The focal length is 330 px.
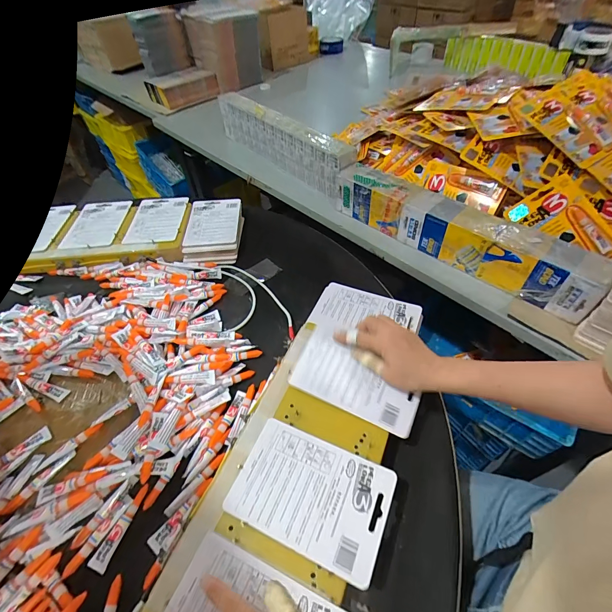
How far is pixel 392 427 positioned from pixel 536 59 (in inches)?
65.93

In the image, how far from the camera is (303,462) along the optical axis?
0.39 metres

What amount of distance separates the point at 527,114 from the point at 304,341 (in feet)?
1.95

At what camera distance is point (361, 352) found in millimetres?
446

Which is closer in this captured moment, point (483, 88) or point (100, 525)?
point (100, 525)

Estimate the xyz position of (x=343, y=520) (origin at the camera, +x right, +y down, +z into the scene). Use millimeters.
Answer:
(39, 223, 348)

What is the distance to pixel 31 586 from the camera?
1.121 ft

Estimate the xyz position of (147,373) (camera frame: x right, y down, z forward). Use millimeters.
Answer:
(-234, 99, 493)

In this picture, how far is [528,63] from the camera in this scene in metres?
1.35

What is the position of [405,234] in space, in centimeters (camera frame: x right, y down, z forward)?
(20.2, -14.6, 67.8)

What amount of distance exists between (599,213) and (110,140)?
7.086 ft

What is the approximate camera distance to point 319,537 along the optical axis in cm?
33.9

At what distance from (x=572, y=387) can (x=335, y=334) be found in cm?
27.1

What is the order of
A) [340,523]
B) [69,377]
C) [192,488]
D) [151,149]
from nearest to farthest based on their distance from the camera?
[340,523] → [192,488] → [69,377] → [151,149]

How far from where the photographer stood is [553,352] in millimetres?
532

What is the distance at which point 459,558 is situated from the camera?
0.36m

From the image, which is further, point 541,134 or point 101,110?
point 101,110

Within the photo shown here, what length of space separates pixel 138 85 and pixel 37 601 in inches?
59.20

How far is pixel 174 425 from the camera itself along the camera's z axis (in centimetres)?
43.6

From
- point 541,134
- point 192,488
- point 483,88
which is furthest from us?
point 483,88

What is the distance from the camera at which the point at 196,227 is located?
2.371ft

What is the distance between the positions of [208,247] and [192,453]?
404 millimetres

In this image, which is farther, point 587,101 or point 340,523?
point 587,101
